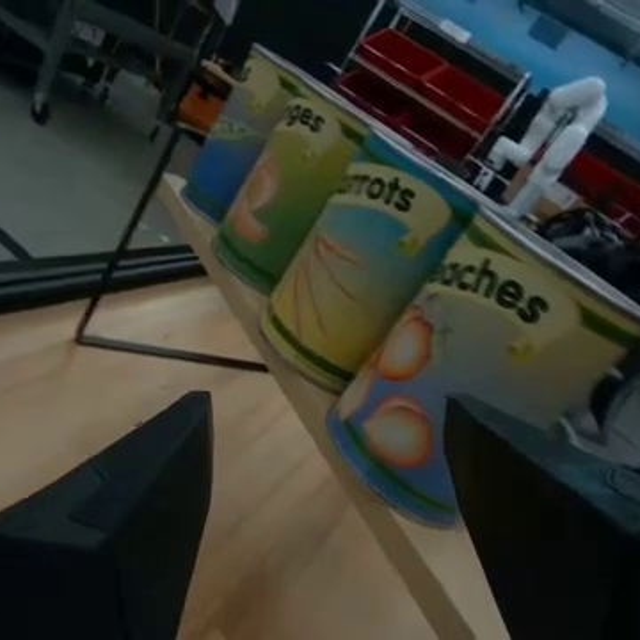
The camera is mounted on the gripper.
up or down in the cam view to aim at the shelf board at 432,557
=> Down
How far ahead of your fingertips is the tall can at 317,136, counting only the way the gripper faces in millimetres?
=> 190 millimeters
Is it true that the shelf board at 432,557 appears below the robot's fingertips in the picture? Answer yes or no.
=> Yes
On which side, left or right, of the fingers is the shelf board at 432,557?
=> Right
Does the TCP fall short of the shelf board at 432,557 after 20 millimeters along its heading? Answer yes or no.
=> Yes
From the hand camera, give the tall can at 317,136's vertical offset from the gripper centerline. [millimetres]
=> Up 47 millimeters
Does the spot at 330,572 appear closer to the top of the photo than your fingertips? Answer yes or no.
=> No
